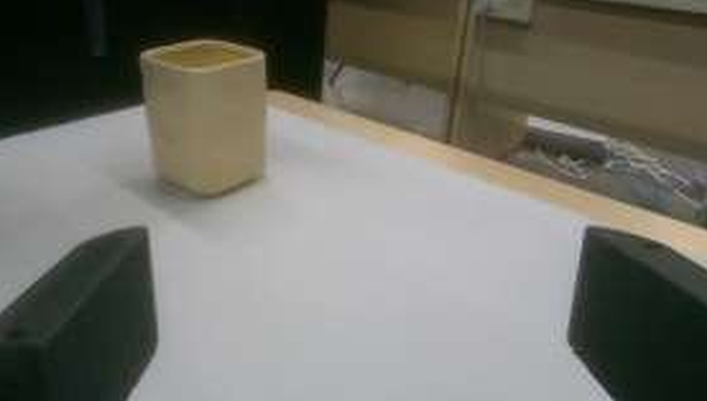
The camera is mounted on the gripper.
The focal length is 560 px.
Give the pixel coordinates of the cup. Answer: column 210, row 121
what depth is the surface at column 647, row 180 at
(Unit: cm) Answer: 212.3cm
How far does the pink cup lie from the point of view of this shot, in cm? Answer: not in frame
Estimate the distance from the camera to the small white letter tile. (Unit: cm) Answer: small white letter tile not visible
Now find how far the surface at column 488, row 95 is from the surface at column 67, row 356. (Unit: cm) Answer: 183.7cm
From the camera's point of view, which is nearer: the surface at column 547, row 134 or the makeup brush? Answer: no makeup brush in view
